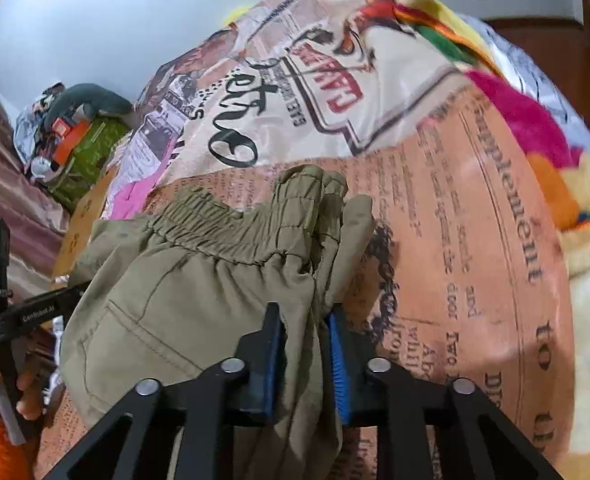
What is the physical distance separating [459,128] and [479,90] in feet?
0.178

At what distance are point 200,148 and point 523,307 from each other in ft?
1.049

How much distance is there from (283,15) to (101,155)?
1.399 meters

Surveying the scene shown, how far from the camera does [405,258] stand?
16.8 cm

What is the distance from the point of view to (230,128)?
0.278 meters

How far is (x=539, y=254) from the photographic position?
10.3 cm

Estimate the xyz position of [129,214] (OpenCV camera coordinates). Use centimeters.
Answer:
(-30.3, -4.7, 44.3)

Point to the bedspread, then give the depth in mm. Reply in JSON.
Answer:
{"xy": [467, 217], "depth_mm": 151}

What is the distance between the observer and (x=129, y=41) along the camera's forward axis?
103.7 cm

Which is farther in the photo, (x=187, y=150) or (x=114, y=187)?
(x=114, y=187)

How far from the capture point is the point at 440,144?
0.600 feet

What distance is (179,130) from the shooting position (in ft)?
1.839

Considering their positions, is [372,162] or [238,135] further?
[238,135]

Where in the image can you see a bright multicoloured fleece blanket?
(557, 149)

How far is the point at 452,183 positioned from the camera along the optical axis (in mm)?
168

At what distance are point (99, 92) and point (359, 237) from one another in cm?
180.8

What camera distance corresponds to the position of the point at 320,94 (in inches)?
10.25

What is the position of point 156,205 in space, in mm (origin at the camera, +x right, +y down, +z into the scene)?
(-174, -44, 317)

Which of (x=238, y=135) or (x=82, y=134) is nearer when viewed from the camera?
(x=238, y=135)
